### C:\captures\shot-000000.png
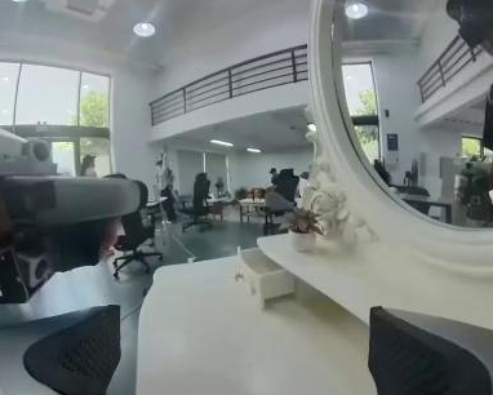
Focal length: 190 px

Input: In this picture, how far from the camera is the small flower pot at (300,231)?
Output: The small flower pot at (300,231) lies at roughly 0.40 metres from the camera.
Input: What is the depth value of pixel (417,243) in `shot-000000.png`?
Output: Along the camera's viewing axis, pixel (417,243) in `shot-000000.png` is 0.22 metres out.
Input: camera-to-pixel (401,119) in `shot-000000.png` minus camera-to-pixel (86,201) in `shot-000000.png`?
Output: Relative to the camera, pixel (401,119) in `shot-000000.png` is deeper than pixel (86,201) in `shot-000000.png` by 3.27 metres.
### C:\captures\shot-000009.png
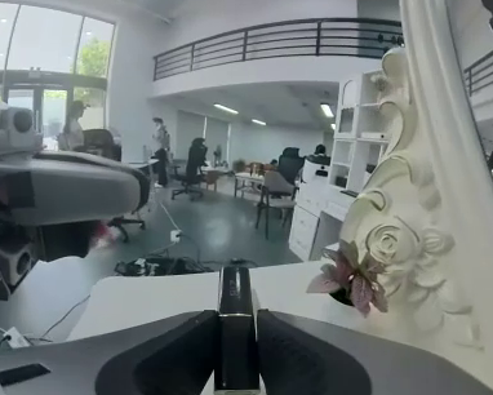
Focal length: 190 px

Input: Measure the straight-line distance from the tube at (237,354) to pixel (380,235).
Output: Pixel (380,235) lies at a distance from the tube at (237,354) of about 0.21 metres.
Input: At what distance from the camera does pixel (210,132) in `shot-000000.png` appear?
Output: The range from the camera to pixel (210,132) in `shot-000000.png` is 4.86 metres.
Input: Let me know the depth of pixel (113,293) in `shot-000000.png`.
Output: The picture puts pixel (113,293) in `shot-000000.png` at a depth of 1.56 metres.
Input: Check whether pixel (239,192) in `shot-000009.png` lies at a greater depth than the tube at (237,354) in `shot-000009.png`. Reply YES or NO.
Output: YES
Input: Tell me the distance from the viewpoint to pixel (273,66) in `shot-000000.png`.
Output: Measured from the camera, pixel (273,66) in `shot-000000.png` is 3.66 metres away.
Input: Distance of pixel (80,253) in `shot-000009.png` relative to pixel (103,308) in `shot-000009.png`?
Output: A straight line from pixel (103,308) in `shot-000009.png` to pixel (80,253) in `shot-000009.png` would be 0.22 metres long.
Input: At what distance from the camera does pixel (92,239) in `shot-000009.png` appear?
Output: The depth of pixel (92,239) in `shot-000009.png` is 0.13 metres.
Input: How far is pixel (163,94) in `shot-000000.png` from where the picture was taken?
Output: The picture puts pixel (163,94) in `shot-000000.png` at a depth of 4.91 metres.
